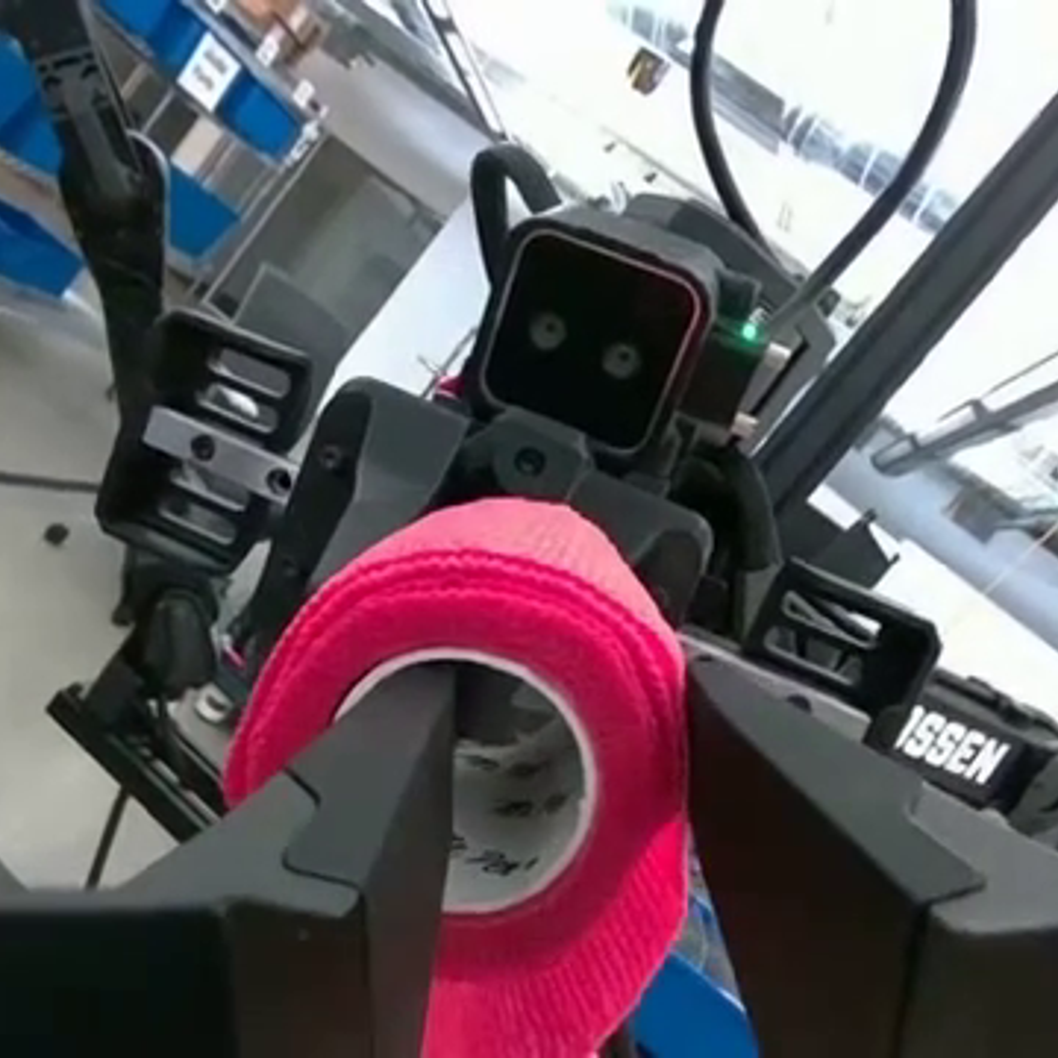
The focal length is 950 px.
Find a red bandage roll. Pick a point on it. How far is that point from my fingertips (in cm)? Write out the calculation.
Where the fingertips would meet: pixel (572, 696), depth ≈ 10.9 cm
Red bandage roll: pixel (498, 589), depth ≈ 9.4 cm
Ahead = object depth - fingertip depth = 9.4 - 10.9 = -1.5 cm
Right of the fingertips ≈ -0.9 cm
Down from the fingertips ≈ -1.3 cm
Straight-line distance = √(ahead² + right² + down²) = √((-1.5)² + (-0.9)² + (-1.3)²) = 2.2 cm
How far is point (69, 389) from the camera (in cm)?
413.1
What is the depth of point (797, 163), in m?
3.988
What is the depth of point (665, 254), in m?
0.208
